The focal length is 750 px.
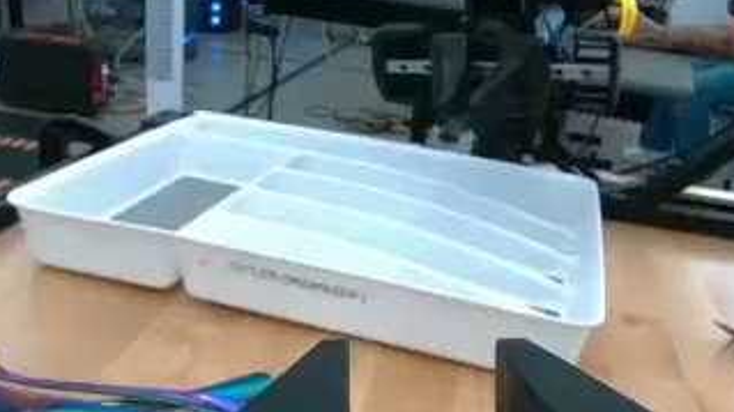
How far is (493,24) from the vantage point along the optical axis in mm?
567

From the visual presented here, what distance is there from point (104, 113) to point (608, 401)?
12.737ft

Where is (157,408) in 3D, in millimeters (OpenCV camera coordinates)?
(-104, 101, 364)

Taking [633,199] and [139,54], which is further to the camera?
[139,54]

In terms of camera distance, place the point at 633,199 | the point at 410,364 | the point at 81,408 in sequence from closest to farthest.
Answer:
the point at 81,408, the point at 410,364, the point at 633,199

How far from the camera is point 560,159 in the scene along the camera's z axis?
2.461 ft

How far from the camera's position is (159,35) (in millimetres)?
3385

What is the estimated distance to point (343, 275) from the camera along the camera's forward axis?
1.455ft

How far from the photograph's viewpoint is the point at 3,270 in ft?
1.637

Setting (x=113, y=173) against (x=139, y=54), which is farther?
(x=139, y=54)

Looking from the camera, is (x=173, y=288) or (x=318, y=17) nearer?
(x=173, y=288)

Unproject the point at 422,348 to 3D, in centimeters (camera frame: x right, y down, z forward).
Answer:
(3.3, 8.7, 45.0)

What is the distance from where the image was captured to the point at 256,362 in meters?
0.428

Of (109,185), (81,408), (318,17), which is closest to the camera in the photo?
(81,408)

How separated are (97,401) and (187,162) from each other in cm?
37.6

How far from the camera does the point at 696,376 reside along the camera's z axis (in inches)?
18.39

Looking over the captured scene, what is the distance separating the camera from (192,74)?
3808 mm

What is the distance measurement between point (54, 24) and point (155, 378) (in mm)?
4289

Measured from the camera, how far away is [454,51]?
0.569 metres

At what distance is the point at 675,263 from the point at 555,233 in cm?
11.3

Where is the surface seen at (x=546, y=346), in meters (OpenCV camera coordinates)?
(0.101, 0.080, 0.419)

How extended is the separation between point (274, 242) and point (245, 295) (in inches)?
2.13

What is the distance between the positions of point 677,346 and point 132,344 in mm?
355
